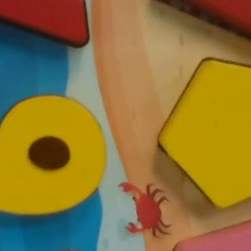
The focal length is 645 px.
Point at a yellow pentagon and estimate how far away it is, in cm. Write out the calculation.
Position in the image: (236, 129)
Edges: (220, 208), (249, 66)
Size in the image = sqrt((249 - 220)^2 + (208 - 66)^2) = 145 px
Actual size ≈ 3.4 cm
Depth = focal length * actual size / size in the image = 645 * 3.4 / 145 = 15.1 cm
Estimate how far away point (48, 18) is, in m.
0.149
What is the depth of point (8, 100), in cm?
15.8
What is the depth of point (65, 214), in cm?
16.4
